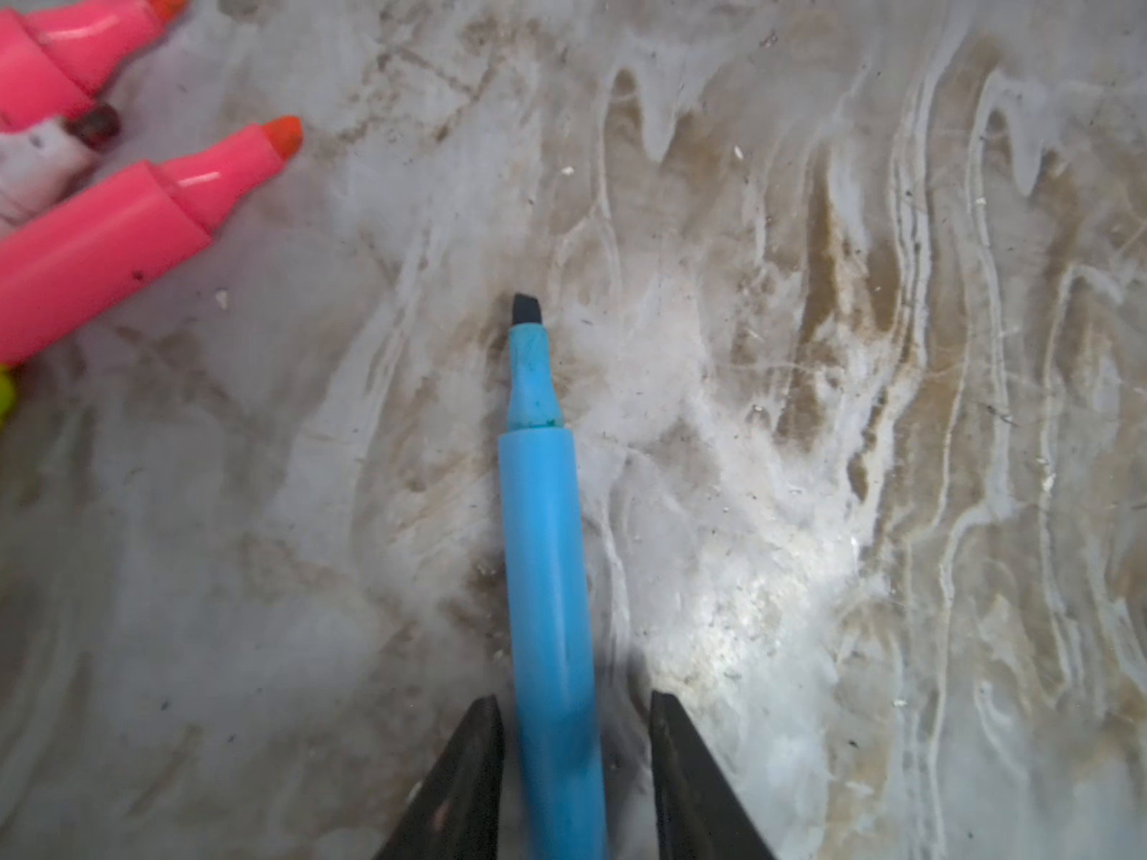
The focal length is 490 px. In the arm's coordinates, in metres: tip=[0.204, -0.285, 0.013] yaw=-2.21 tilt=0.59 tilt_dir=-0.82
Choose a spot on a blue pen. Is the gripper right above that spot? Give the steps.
Blue pen: at (545, 536)
Where the gripper would land: (573, 733)
Gap right in the picture ≈ -0.006 m
Gap up in the picture ≈ 0.037 m
Picture right, in the arm's axes = (cos(yaw), sin(yaw)) = (cos(-2.21), sin(-2.21)) = (-0.597, -0.803)
Picture up, in the arm's axes = (-sin(yaw), cos(yaw)) = (0.803, -0.597)
Move = gap right × picture right + gap up × picture up = -0.006 × (-0.597, -0.803) + 0.037 × (0.803, -0.597) = (0.033, -0.017) m
Goal = tip + move = (0.204, -0.285) + (0.033, -0.017) = (0.237, -0.302) m
Length of the move = √(0.033² + (-0.017)²) = 0.037 m
Lined up (within 0.02 m)? 0.037 ≥ 0.02, so no
